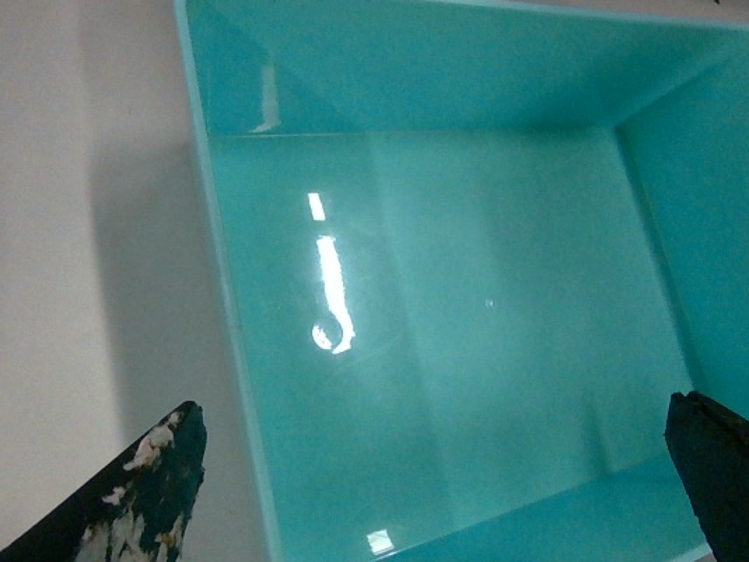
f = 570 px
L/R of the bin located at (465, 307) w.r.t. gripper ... right
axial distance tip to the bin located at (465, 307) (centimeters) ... 19.0
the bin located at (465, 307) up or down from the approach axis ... down
